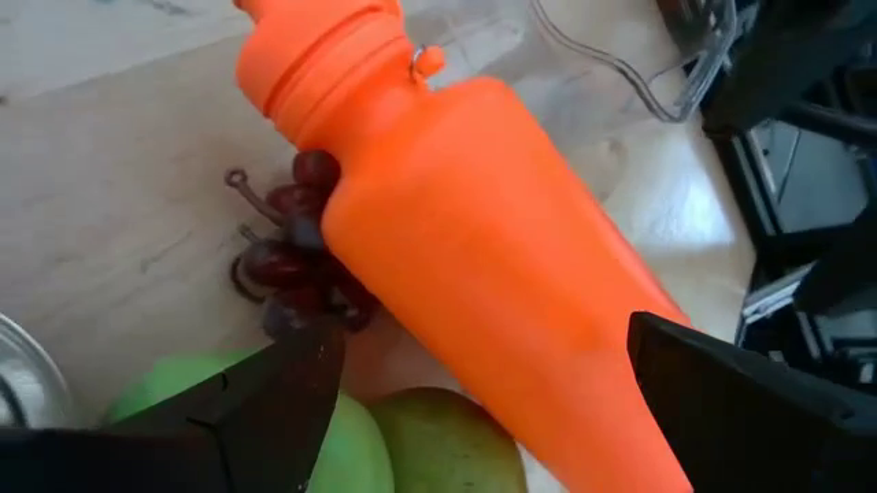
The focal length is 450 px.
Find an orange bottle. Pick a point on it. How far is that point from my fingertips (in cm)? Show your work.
Where the fingertips would meet: pixel (483, 328), depth ≈ 11.0 cm
Orange bottle: pixel (470, 230), depth ≈ 11.6 cm
Forward = object depth - fingertip depth = 11.6 - 11.0 = 0.6 cm
Right of the fingertips ≈ -0.3 cm
Down from the fingertips ≈ -2.4 cm
Total distance = √(forward² + right² + down²) = √(0.6² + (-0.3)² + (-2.4)²) = 2.5 cm
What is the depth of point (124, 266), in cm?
13.9
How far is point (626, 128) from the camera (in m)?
0.375
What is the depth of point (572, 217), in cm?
12.4
